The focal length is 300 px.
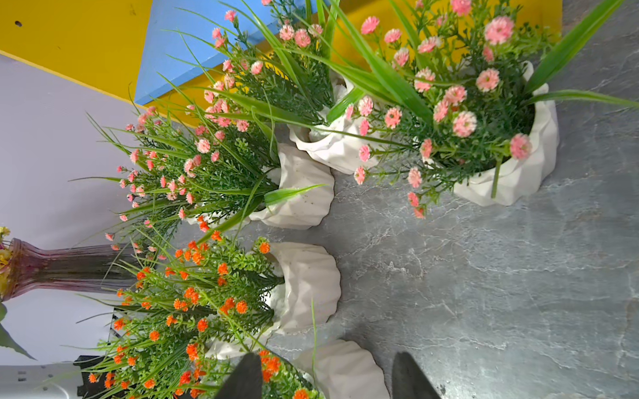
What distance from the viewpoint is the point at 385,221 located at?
311 mm

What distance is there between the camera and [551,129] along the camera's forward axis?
0.594 ft

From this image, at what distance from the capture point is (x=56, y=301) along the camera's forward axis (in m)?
0.645

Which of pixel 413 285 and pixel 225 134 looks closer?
pixel 225 134

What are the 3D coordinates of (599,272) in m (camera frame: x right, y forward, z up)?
(0.196, 0.202, -0.048)

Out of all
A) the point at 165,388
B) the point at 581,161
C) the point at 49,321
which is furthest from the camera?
the point at 49,321

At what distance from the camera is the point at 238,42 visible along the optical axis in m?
0.225

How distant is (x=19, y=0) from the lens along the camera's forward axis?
0.344 m

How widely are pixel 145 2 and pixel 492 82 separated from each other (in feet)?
1.670

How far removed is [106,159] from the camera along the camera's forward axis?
70.8 centimetres

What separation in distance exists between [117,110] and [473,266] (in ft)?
2.665

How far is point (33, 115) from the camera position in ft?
2.002

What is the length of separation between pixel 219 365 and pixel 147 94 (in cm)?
34.6

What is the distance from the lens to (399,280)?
0.291 metres

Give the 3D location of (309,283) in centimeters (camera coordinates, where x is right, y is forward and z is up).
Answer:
(-0.9, 29.3, -7.7)

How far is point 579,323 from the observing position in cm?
20.4

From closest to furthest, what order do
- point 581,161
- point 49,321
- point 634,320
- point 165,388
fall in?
point 634,320
point 581,161
point 165,388
point 49,321

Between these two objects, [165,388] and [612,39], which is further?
[165,388]

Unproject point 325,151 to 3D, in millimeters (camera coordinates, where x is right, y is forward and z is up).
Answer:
(7, 289, 44)

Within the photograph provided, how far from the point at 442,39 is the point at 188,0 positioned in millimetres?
340

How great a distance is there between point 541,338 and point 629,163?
130 mm

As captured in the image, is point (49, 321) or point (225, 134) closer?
point (225, 134)

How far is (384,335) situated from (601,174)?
0.216 metres
